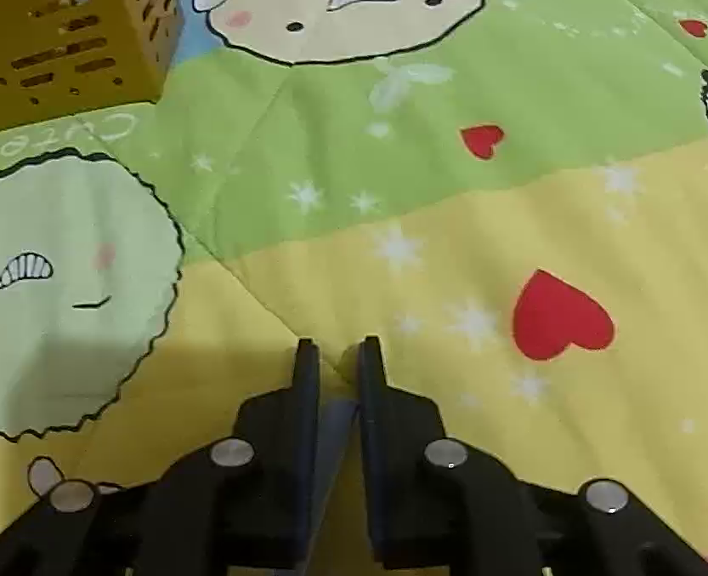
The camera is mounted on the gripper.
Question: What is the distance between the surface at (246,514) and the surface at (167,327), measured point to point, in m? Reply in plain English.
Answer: A string stretched from the surface at (246,514) to the surface at (167,327) would measure 0.084 m.

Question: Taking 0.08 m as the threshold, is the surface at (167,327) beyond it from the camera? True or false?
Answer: True

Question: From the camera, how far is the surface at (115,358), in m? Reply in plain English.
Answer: The surface at (115,358) is at a depth of 0.138 m.

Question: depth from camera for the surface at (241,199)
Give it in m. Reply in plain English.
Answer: Relative to the camera, the surface at (241,199) sits at a depth of 0.162 m.

